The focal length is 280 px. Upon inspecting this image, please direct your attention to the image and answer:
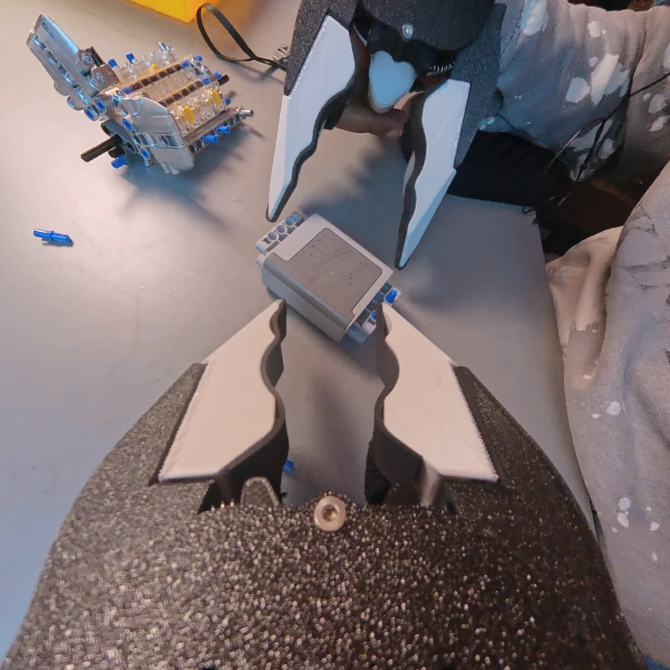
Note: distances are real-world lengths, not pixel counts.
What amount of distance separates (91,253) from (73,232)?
18mm

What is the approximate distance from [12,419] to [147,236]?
121mm

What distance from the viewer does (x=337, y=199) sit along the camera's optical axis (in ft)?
0.76

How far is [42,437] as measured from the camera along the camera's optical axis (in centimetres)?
13.6

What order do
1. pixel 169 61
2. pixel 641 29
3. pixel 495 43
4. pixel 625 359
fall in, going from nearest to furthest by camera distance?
1. pixel 495 43
2. pixel 625 359
3. pixel 169 61
4. pixel 641 29

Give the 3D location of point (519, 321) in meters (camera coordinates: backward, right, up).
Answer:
(-0.229, 0.150, 0.011)

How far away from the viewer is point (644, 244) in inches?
7.55

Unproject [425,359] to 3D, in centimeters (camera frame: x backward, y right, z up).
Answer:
(-9.7, 3.1, -0.9)

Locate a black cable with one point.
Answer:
(232, 43)

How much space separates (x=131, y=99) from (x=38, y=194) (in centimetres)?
8.8

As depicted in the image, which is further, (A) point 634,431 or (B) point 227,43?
(B) point 227,43

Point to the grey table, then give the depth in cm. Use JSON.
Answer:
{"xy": [127, 326], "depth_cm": 16.2}

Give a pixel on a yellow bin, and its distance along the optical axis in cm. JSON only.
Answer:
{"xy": [163, 7], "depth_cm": 25.5}

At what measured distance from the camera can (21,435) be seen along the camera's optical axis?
0.13 metres

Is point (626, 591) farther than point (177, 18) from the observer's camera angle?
No

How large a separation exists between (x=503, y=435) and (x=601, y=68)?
0.35m

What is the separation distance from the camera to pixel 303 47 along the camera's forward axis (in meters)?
0.15

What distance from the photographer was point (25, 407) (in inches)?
5.45

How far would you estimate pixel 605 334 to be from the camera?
18.8cm

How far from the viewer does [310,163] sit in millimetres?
240

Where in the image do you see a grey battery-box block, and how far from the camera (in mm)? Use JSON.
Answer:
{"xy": [322, 275], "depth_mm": 167}
